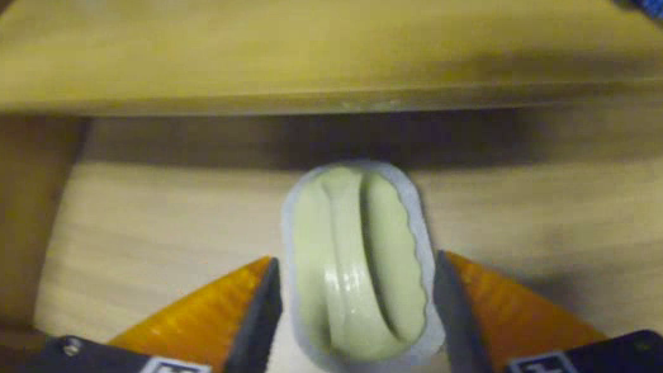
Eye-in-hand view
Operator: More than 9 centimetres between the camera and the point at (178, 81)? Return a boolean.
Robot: True
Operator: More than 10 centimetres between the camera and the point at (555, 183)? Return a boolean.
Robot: True
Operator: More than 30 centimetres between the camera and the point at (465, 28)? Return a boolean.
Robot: False
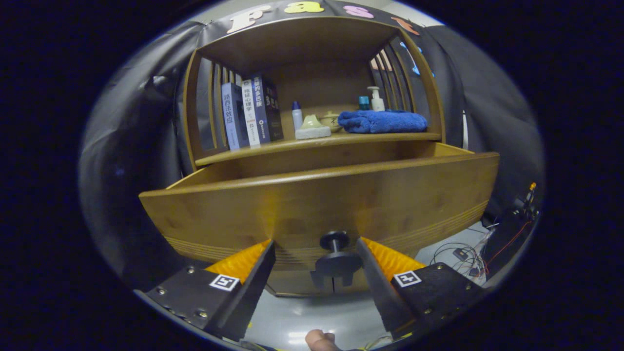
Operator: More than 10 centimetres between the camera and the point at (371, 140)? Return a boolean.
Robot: True
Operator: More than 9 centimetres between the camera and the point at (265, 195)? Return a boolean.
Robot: True
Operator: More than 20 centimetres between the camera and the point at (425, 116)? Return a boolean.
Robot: True
